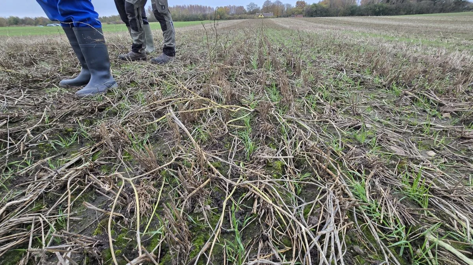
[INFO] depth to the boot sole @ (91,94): 46.1 inches
